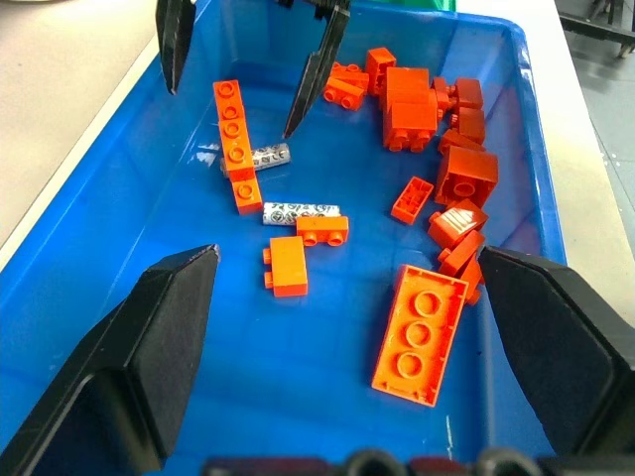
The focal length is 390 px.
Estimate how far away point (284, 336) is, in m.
0.199
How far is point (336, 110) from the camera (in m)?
0.294
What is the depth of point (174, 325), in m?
0.073
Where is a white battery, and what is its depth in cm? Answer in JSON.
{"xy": [276, 213], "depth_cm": 22.8}
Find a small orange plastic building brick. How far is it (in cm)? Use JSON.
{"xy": [429, 301], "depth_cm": 18.5}
